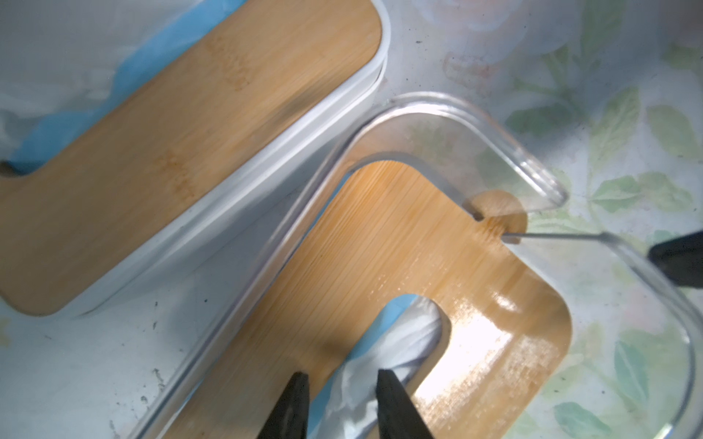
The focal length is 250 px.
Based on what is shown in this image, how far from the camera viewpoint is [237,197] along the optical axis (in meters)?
0.099

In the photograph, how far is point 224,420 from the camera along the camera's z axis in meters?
0.100

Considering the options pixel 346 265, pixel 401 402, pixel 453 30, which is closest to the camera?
pixel 401 402

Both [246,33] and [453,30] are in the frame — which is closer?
[246,33]

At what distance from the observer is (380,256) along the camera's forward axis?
9.7 centimetres

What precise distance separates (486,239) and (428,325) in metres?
0.039

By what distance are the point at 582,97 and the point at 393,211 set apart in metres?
0.178

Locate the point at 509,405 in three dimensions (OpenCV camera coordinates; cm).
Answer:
(7.0, 6.7, 10.3)

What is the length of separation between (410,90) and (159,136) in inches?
5.59

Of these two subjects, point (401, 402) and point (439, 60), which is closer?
point (401, 402)

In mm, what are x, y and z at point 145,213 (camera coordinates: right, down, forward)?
(-71, -7, 89)

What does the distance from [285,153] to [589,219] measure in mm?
210

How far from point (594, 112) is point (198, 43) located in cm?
23.7

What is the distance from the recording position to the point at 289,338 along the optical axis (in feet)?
0.323

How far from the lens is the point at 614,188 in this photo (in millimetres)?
172

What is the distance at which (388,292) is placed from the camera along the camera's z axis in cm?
9.8

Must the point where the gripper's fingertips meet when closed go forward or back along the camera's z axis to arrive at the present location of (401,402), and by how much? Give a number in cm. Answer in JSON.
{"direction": "back", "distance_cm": 2.2}

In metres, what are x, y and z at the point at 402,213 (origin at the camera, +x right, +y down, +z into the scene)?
(0.023, -0.008, 0.096)

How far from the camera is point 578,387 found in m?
0.178

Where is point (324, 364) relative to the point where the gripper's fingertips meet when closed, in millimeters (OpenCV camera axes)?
(-8, -2, 4)

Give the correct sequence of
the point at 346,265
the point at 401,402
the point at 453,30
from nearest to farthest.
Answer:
the point at 401,402
the point at 346,265
the point at 453,30

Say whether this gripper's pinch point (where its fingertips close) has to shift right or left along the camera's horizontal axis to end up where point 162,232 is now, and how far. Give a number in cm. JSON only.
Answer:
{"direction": "left", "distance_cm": 6.6}

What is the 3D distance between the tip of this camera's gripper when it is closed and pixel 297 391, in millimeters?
21

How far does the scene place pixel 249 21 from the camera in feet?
0.284

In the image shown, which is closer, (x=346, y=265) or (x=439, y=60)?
(x=346, y=265)

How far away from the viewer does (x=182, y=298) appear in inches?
6.29
